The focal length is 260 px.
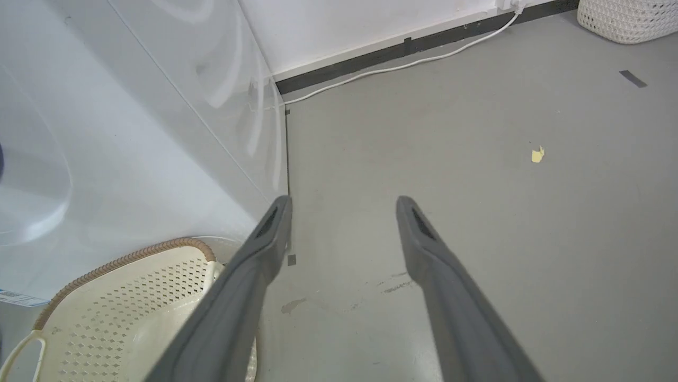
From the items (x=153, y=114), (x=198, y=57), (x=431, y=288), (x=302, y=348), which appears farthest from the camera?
(x=302, y=348)

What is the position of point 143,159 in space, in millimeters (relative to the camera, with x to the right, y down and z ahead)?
(-195, -27, 258)

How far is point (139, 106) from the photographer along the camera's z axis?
0.704 feet

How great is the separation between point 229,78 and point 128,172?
0.713 ft

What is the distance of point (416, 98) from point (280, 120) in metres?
0.35

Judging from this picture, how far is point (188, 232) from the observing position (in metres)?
0.37

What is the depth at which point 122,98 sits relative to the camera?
20.6 cm

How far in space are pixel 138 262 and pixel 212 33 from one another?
1.197 ft

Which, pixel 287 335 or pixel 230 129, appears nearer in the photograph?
pixel 230 129

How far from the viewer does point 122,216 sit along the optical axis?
323mm

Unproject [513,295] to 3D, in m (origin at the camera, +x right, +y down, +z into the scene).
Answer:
(0.260, 0.160, 0.371)

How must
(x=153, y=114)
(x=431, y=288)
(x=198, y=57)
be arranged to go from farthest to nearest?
(x=198, y=57), (x=153, y=114), (x=431, y=288)

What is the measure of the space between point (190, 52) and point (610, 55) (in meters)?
0.91

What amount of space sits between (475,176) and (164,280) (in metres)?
0.59

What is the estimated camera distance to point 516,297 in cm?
36.8

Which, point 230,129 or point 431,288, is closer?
point 431,288

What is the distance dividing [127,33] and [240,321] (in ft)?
0.88

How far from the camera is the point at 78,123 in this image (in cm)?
21.7

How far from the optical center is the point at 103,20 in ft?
0.61

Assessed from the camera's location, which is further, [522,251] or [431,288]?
[522,251]

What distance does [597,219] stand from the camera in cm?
40.3

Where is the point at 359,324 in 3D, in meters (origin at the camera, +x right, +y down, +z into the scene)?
(0.036, 0.213, 0.395)

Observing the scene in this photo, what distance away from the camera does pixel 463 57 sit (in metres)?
0.71
